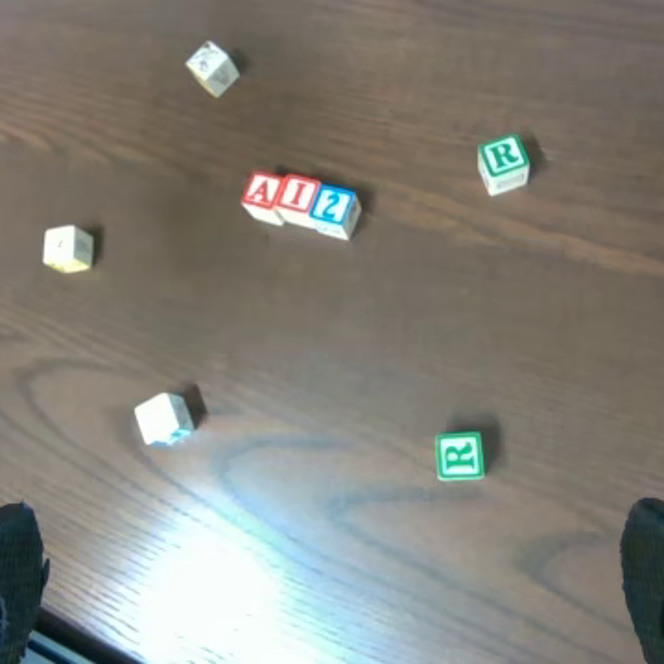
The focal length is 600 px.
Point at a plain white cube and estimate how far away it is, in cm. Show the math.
Location: (163, 414)
Opposite edges: (139, 427), (188, 411)
Apparent size = sqrt((188 - 139)**2 + (427 - 411)**2) = 52 px
Real size ~ 3.9 cm
Distance from the camera = focal length * real size / apparent size = 600 * 3.9 / 52 = 45.0 cm
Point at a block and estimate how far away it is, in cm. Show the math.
Location: (502, 157)
Opposite edges: (496, 140), (512, 189)
Apparent size = sqrt((512 - 496)**2 + (189 - 140)**2) = 52 px
Real size ~ 3.9 cm
Distance from the camera = focal length * real size / apparent size = 600 * 3.9 / 52 = 45.0 cm
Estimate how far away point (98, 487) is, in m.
0.491
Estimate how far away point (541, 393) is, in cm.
42.3
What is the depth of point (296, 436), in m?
0.461
